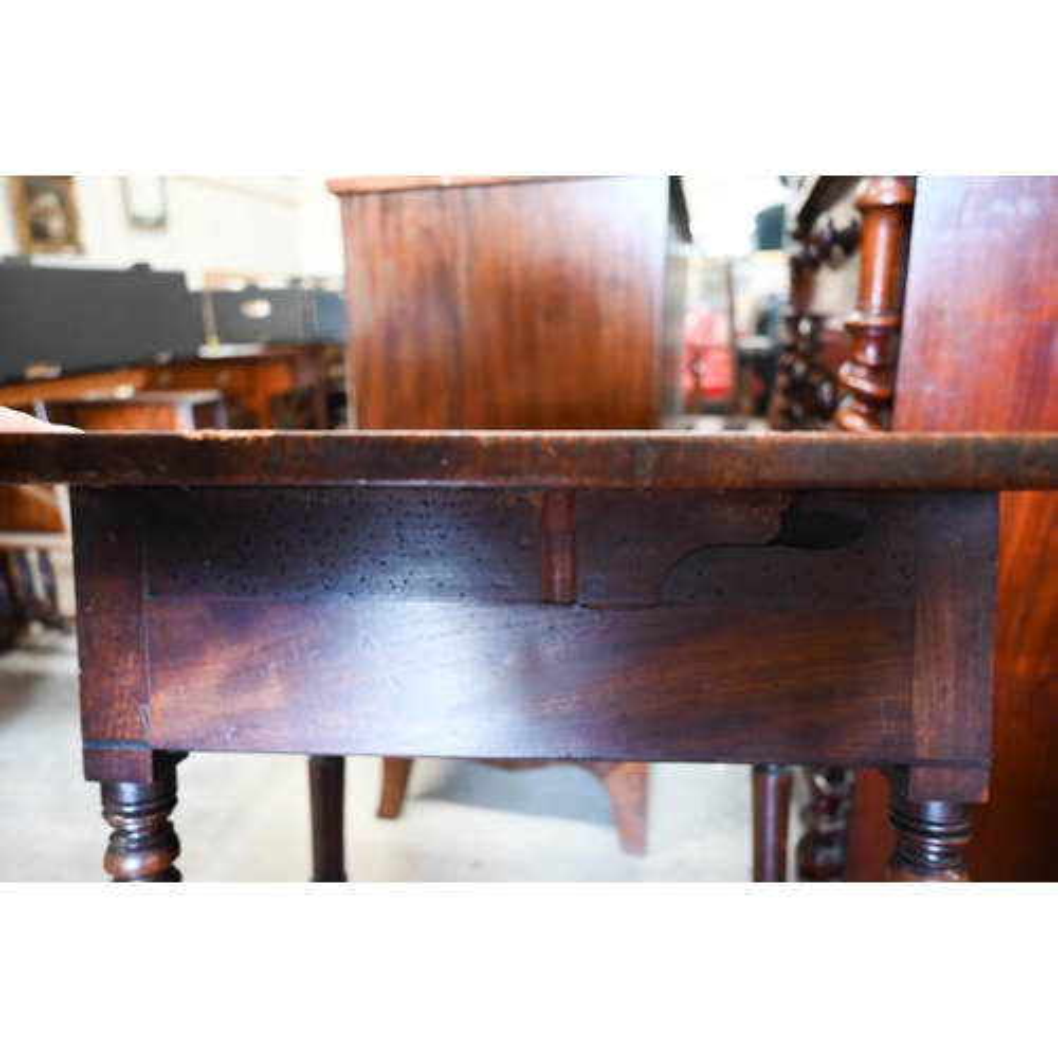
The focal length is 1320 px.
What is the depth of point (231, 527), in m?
1.328
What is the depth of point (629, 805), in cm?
229.9
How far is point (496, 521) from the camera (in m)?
1.308
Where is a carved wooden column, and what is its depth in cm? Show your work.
Location: (877, 305)
Edge pixels: (862, 432), (891, 176)
Span in pixels = sqrt((891 - 862)^2 + (432 - 176)^2) = 258 px
True span ≈ 33.3 cm
Distance from the camera = focal length * true span / span in pixels = 1320 * 33.3 / 258 = 170.4 cm
